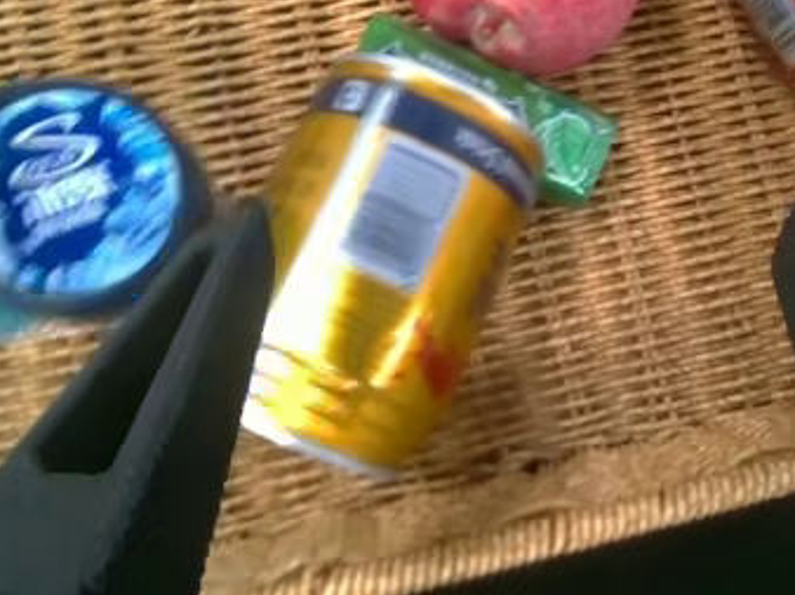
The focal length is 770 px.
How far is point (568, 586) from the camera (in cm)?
24.0
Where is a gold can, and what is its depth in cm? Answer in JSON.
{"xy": [389, 266], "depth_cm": 17.5}
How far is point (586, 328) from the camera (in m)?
0.245
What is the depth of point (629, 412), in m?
0.242
